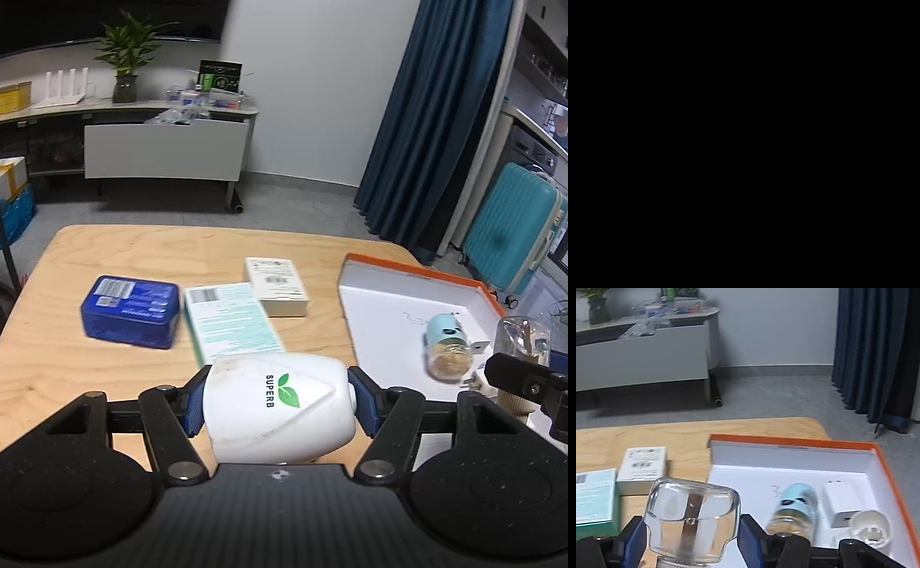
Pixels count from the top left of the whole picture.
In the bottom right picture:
Operator: Now determine: the orange-rimmed tray seen at x=887, y=475 or the spot at pixel x=858, y=432, which is farther from the camera? Tell me briefly.
Robot: The spot at pixel x=858, y=432, I'd say.
Operator: distance from camera to the spot at pixel x=731, y=381? Tell me briefly.
Robot: Roughly 70.5 in.
Operator: So how far away from us is the spot at pixel x=906, y=540 in this picture? Tell me briefly.
Robot: It's about 10.7 in away.
